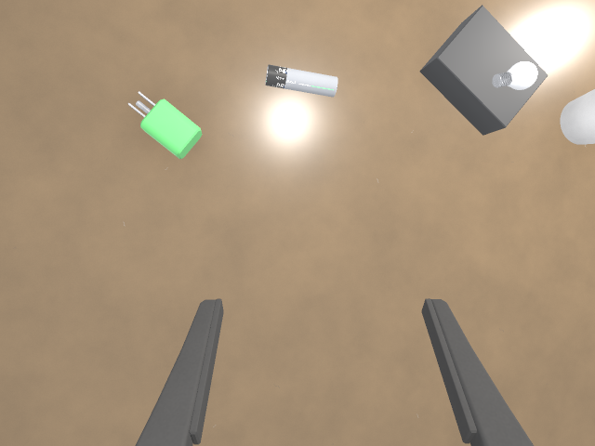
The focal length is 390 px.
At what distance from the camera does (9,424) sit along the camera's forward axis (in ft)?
1.089

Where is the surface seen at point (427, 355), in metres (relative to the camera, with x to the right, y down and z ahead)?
(0.131, 0.133, 0.394)

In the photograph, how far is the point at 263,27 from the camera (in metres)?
0.366

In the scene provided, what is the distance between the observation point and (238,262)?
363mm

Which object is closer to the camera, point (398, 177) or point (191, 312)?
point (191, 312)

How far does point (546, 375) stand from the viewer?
0.417 meters

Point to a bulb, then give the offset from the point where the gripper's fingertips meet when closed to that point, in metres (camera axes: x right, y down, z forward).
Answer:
(517, 76), offset (0.186, -0.159, 0.211)

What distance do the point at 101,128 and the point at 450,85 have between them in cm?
32.3

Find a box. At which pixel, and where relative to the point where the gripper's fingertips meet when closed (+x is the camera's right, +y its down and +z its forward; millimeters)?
[476,72], offset (157, -169, 226)

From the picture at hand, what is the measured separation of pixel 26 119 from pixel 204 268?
0.645 feet

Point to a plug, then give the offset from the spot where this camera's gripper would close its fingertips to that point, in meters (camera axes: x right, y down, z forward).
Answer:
[168,126], offset (-0.116, -0.109, 0.188)

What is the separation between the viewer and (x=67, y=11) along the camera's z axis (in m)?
0.338

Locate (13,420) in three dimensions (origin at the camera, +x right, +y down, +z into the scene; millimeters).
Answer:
(-241, 168, 333)

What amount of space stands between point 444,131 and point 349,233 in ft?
0.472

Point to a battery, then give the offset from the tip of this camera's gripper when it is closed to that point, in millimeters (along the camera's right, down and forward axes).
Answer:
(301, 81), offset (-5, -157, 216)

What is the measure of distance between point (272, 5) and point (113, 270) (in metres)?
0.284

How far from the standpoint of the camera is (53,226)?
0.337m

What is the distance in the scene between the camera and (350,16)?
0.379 meters

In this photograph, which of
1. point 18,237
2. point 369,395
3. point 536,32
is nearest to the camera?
point 18,237

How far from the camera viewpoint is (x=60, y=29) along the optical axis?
0.337 metres

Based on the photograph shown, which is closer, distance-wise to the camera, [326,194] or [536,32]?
[326,194]
